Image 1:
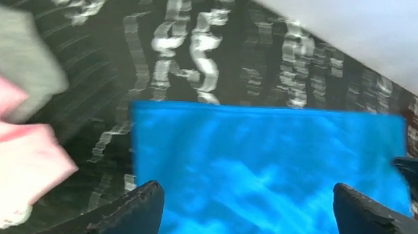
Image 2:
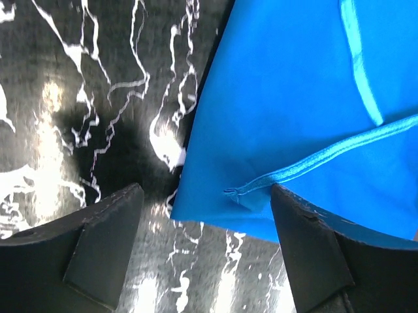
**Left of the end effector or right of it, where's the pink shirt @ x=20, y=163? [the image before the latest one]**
left

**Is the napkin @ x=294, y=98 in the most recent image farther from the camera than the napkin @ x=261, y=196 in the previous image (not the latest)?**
Nope.

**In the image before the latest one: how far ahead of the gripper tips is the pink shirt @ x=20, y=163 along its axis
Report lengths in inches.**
1.5

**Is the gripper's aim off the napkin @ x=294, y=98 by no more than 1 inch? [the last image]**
Nope.

